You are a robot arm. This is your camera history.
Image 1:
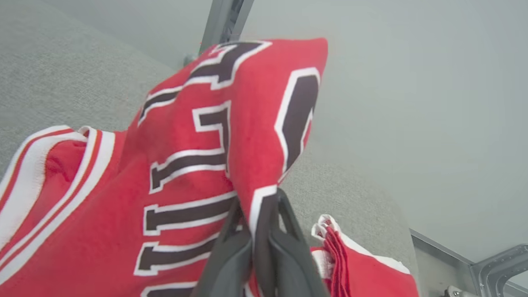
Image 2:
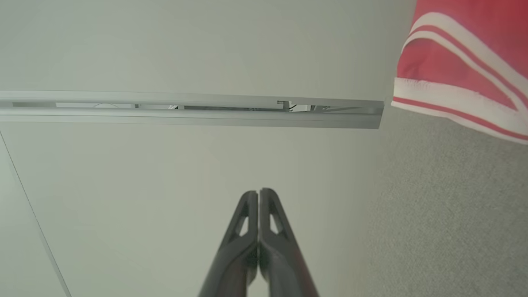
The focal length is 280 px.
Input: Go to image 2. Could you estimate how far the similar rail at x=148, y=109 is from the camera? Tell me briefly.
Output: The camera is 72.7 centimeters from the similar rail at x=148, y=109.
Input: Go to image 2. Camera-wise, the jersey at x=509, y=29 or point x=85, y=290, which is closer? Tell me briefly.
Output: I'd say the jersey at x=509, y=29.
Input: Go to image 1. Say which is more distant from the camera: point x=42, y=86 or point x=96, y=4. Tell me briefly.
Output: Point x=96, y=4 is farther.
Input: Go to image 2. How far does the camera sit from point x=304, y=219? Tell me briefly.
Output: The camera is 83.1 centimeters from point x=304, y=219.
